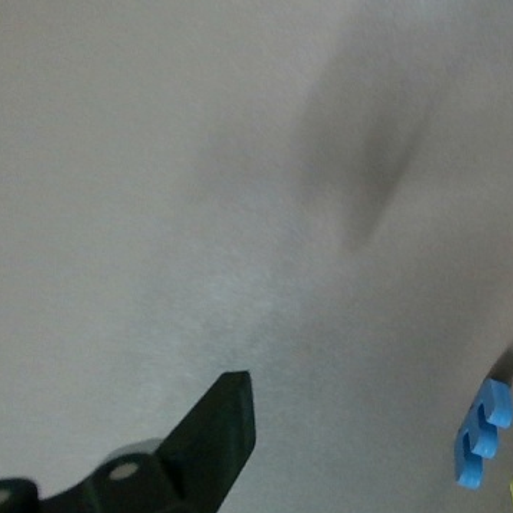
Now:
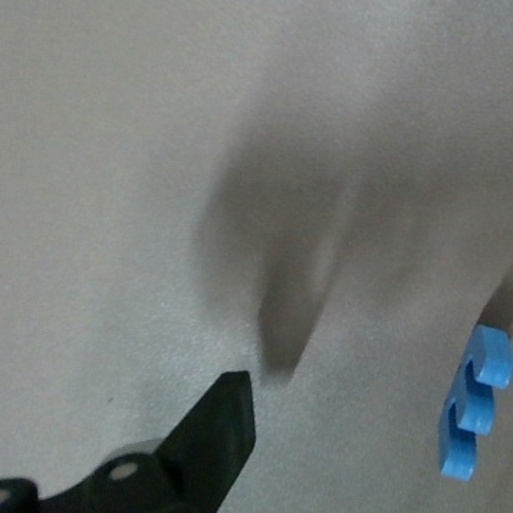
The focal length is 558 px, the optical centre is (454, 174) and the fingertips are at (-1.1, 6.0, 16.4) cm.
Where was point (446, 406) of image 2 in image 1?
[460, 434]
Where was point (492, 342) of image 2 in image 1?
[498, 393]
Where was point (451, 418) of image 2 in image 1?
[466, 444]
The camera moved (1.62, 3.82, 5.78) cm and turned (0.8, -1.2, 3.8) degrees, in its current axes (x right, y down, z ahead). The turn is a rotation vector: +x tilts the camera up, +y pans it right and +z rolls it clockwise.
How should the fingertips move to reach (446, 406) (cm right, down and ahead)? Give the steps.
Same point in image 1: (460, 434)
Lens distortion: small
With the camera's turn undone = (460, 434) rotated by (-0.8, 1.2, -3.8) degrees = (489, 442)
Shift in x = 489 - 446 = 43 px
Pixels from centre = 489 - 454 = 35 px
Depth = (focal length · move right - pixels from centre · move ahead) / shift = (558 · 1.62 - 35 · 5.78) / 43 = (903.96 - 202.3) / 43 = 701.66 / 43 = 16.3 cm
Right of the camera = (x - centre x) · depth / focal length = (446 - 454) · 16.3 / 558 = -0.2 cm
Down from the camera = (y - centre y) · depth / focal length = (406 - 174) · 16.3 / 558 = 6.8 cm
From the fingertips = (right, down, depth) - fingertips = (-0.2, 6.8, 16.3) - (-1.1, 6.0, 16.4) = (0.9, 0.8, -0.1) cm
Would closing now pinch that exact spot? yes
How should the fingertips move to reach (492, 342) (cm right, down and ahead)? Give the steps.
Same point in image 1: (498, 393)
Lens distortion: small
With the camera's turn undone = (498, 393) rotated by (-0.8, 1.2, -3.8) degrees = (525, 399)
Shift in y = 399 - 342 = 57 px
Pixels from centre = 399 - 174 = 225 px
Depth = (focal length · move down - pixels from centre · move ahead) / shift = (558 · 3.82 - 225 · 5.78) / 57 = (2131.56 - 1300.5) / 57 = 831.06 / 57 = 14.6 cm
Right of the camera = (x - centre x) · depth / focal length = (492 - 454) · 14.6 / 558 = 1.0 cm
Down from the camera = (y - centre y) · depth / focal length = (342 - 174) · 14.6 / 558 = 4.4 cm
From the fingertips = (right, down, depth) - fingertips = (1.0, 4.4, 14.6) - (-1.1, 6.0, 16.4) = (2.1, -1.6, -1.8) cm
Would closing now pinch that exact spot? maybe
